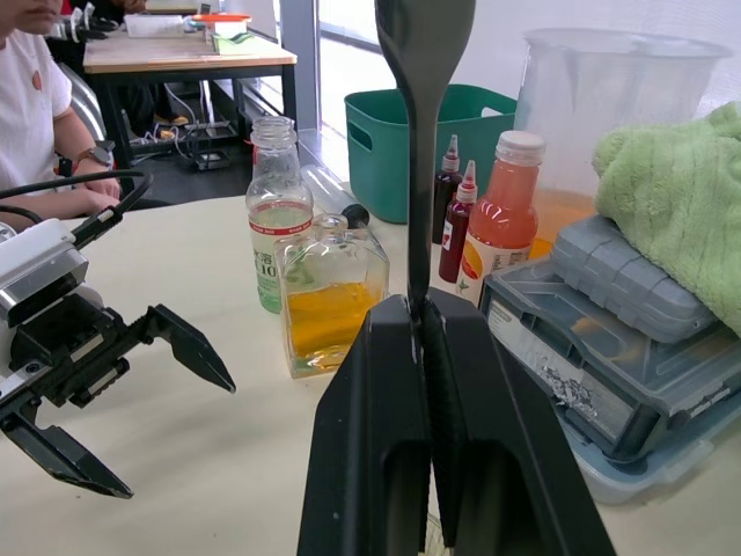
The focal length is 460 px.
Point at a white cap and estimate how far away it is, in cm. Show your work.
Pixel: (518, 147)
Edge pixels: (498, 143), (543, 153)
Size in pixels = sqrt((543 - 498)**2 + (153 - 143)**2) = 46 px
Actual size ~ 3.8 cm
Distance from the camera = focal length * actual size / size in pixels = 460 * 3.8 / 46 = 38.0 cm
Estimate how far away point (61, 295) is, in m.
0.238
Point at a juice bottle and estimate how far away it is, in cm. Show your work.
Pixel: (503, 222)
Edge pixels: (474, 209), (536, 230)
Size in pixels = sqrt((536 - 474)**2 + (230 - 209)**2) = 65 px
Actual size ~ 5.9 cm
Distance from the camera = focal length * actual size / size in pixels = 460 * 5.9 / 65 = 41.8 cm
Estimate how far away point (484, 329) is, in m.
0.075
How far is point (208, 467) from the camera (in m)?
0.333
